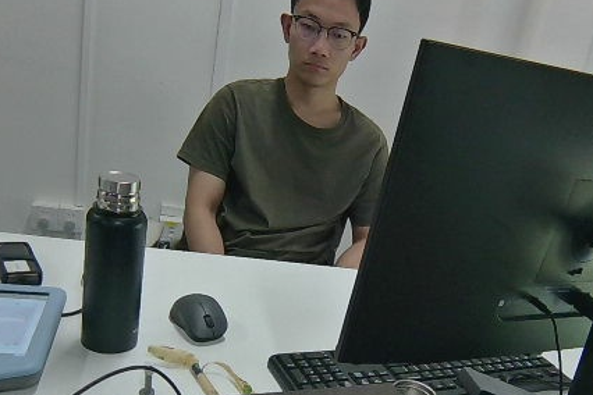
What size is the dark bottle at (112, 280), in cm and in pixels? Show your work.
Actual size ~ 23.1 cm
Edges: (109, 352), (119, 172)
Size in pixels = sqrt((119 - 109)**2 + (352 - 172)**2) = 180 px
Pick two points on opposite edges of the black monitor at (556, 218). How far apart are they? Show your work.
Actual size ~ 31.2 cm
Edges: (528, 352), (588, 76)
Size in pixels = sqrt((588 - 528)**2 + (352 - 76)**2) = 282 px
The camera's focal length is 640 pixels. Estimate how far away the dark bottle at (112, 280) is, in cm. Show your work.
Depth = focal length * actual size / size in pixels = 640 * 23.1 / 180 = 82.1 cm
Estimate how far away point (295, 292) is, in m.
1.109
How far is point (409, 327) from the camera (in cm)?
65.6
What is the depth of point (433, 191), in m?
0.586
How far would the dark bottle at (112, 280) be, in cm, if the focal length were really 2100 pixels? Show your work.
Depth = focal length * actual size / size in pixels = 2100 * 23.1 / 180 = 269.5 cm
